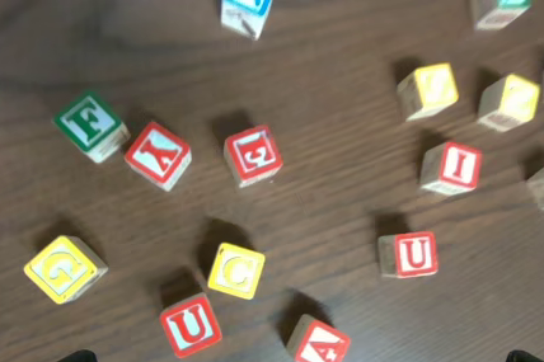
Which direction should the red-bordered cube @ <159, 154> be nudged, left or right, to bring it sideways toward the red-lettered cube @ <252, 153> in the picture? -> Right
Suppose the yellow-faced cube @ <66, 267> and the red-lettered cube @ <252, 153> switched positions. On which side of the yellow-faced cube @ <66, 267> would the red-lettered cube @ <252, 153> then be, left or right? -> Left
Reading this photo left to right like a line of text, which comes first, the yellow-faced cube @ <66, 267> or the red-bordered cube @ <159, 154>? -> The yellow-faced cube
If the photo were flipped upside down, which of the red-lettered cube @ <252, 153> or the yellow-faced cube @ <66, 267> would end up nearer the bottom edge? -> The red-lettered cube
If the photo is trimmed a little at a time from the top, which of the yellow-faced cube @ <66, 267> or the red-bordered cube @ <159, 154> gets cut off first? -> The red-bordered cube
